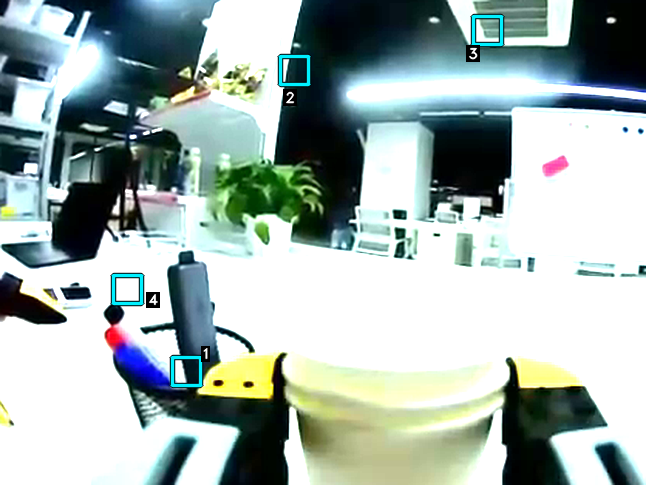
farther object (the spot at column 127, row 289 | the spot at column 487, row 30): The spot at column 487, row 30
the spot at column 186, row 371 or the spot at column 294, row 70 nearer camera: The spot at column 186, row 371
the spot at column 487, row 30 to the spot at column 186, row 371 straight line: 115.3 inches
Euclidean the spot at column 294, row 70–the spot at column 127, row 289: 158.7 inches
